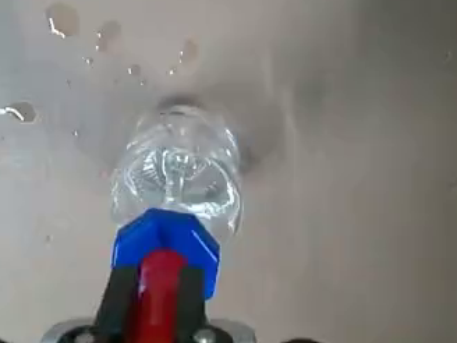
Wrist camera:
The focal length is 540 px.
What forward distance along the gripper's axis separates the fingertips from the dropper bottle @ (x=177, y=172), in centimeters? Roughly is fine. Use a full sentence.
Only counting the approach direction, the dropper bottle @ (x=177, y=172) is forward of the fingertip plane by 6 centimeters.
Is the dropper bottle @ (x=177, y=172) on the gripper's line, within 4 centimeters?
Yes.
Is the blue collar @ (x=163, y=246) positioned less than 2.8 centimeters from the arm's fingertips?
Yes.
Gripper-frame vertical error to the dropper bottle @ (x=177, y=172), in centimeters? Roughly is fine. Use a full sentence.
The gripper's vertical error to the dropper bottle @ (x=177, y=172), expressed in its own frame, is 2 centimeters up.
